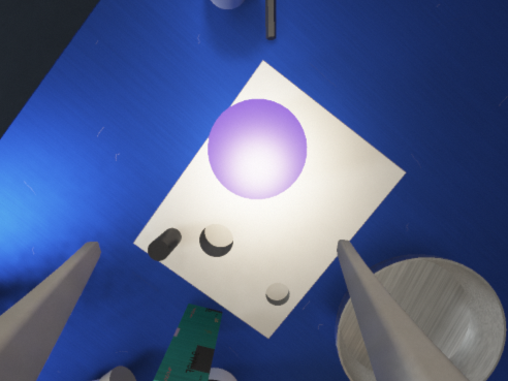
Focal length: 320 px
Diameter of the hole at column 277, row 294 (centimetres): 1.7 cm
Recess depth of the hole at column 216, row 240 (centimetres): 2.5 cm
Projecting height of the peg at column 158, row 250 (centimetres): 3.1 cm
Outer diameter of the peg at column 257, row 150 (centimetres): 4.9 cm
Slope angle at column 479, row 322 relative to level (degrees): 66 degrees
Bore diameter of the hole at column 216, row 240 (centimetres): 2.3 cm
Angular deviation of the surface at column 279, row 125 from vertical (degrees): 90 degrees
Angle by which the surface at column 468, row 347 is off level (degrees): 63 degrees
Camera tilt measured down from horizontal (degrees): 84 degrees
